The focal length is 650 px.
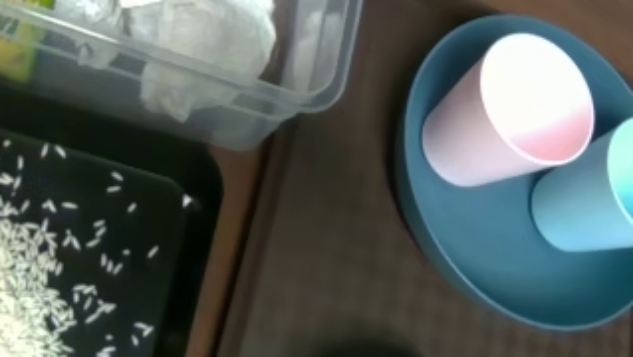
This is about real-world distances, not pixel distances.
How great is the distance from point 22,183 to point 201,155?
9.2cm

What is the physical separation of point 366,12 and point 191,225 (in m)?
0.19

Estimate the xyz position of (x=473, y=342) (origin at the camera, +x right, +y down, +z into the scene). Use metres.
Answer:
(0.098, 0.103, 0.398)

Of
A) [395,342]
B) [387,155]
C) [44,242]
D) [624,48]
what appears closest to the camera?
[44,242]

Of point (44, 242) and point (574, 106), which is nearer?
point (44, 242)

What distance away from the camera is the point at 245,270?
357 mm

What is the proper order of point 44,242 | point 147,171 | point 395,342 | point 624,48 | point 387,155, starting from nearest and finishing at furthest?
point 44,242
point 147,171
point 395,342
point 387,155
point 624,48

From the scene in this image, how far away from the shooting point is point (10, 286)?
31.0 cm

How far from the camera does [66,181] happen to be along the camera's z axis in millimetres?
336

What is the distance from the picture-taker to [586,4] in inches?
20.80

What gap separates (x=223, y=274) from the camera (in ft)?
1.16

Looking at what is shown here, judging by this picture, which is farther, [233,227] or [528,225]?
[528,225]

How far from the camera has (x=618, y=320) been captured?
0.45 metres

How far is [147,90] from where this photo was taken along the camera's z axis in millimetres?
317

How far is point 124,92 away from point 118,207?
2.41 inches

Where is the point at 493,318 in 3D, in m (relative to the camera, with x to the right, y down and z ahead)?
(0.113, 0.090, 0.409)

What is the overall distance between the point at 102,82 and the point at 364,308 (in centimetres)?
19.1

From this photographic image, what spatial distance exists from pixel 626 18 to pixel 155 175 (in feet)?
1.36

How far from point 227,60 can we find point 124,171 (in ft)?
0.27

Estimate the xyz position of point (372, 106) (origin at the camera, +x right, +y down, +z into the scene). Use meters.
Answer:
(0.036, -0.046, 0.420)

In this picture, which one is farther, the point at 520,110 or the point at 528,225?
the point at 528,225

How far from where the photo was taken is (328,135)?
402mm

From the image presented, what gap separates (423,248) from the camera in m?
0.39
